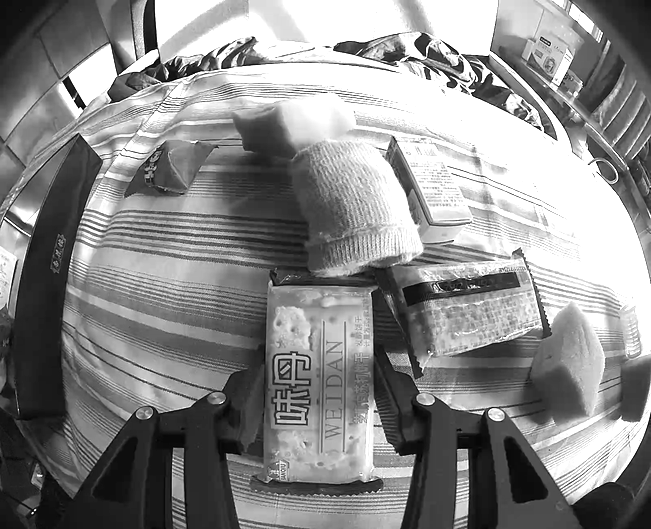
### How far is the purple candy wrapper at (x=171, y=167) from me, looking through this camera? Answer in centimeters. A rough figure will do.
13 centimeters

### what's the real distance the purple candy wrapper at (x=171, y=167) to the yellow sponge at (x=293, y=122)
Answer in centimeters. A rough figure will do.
8 centimeters

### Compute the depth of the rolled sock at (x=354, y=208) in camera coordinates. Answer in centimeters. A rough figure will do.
11 centimeters

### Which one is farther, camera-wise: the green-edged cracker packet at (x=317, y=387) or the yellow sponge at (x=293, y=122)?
the yellow sponge

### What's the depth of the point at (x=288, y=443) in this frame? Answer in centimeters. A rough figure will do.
9 centimeters

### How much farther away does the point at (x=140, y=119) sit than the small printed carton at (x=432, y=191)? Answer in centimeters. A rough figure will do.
8 centimeters

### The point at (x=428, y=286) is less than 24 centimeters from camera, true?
yes

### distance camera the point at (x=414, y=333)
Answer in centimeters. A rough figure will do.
11 centimeters

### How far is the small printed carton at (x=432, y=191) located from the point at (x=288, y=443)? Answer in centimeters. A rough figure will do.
15 centimeters

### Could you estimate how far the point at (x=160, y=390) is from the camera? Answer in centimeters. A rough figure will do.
11 centimeters

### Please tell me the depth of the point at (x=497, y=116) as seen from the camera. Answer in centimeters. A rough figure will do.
21 centimeters

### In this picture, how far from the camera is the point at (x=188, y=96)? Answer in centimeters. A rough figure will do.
21 centimeters

